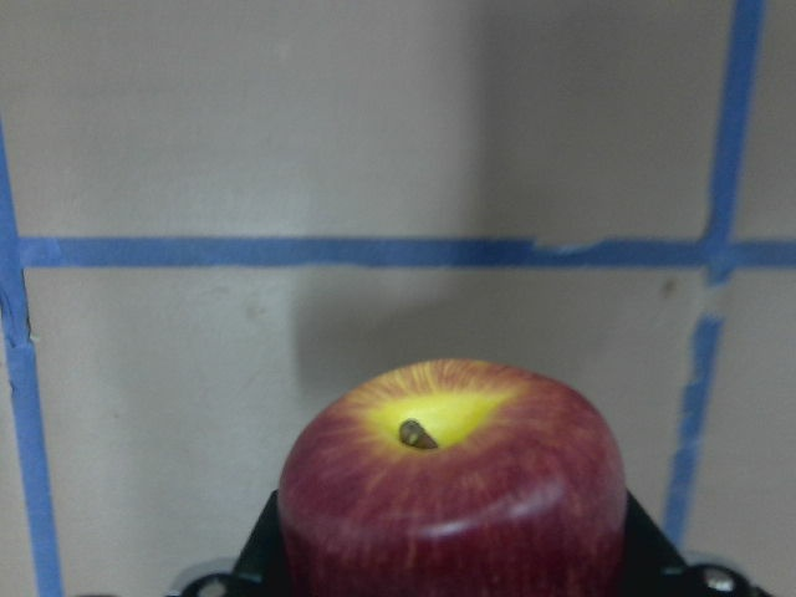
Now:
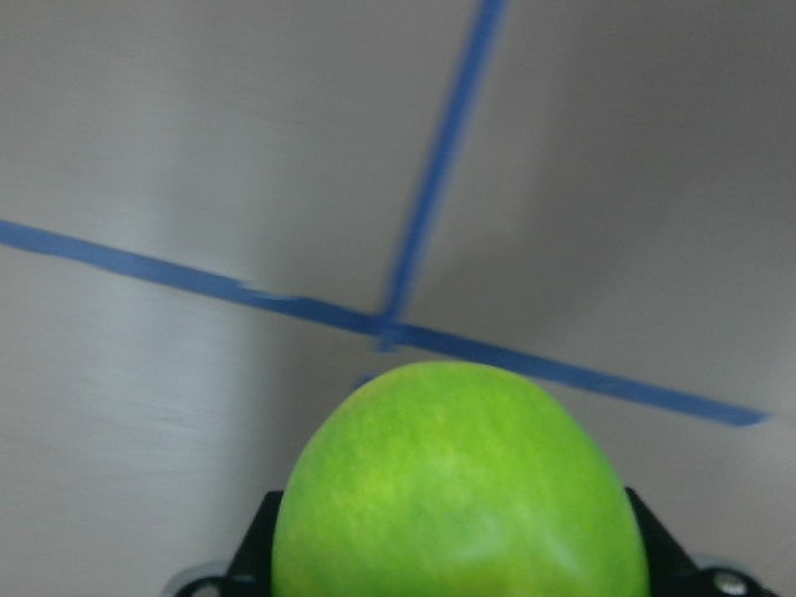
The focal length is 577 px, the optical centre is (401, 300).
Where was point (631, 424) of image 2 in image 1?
out of view
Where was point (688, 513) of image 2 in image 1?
out of view
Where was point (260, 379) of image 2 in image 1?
[645, 344]
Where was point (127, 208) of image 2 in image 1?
[461, 182]
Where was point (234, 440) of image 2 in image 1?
[625, 425]
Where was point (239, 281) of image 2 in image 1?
[603, 232]
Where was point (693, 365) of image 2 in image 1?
out of view
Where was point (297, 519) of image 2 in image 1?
moved
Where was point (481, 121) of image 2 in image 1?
out of view
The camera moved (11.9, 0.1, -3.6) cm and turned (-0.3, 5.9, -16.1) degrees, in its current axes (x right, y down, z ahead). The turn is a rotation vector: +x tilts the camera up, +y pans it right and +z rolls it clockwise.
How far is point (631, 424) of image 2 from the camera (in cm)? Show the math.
Match in image 1: out of view, so can't triangulate
Estimated depth ≈ 26.6 cm
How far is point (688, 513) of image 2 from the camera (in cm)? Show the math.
Match in image 1: out of view, so can't triangulate
Estimated depth ≈ 27.9 cm
